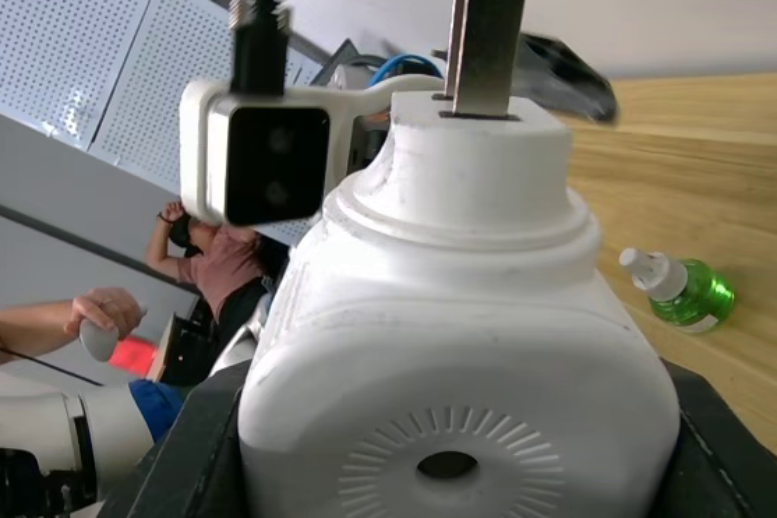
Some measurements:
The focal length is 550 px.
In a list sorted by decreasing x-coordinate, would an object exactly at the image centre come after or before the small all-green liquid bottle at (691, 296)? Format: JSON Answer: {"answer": "after"}
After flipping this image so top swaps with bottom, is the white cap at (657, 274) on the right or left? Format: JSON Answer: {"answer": "right"}
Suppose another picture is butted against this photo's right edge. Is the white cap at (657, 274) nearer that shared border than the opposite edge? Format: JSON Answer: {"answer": "yes"}
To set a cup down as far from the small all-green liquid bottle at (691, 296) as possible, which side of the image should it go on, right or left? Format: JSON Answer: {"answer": "left"}
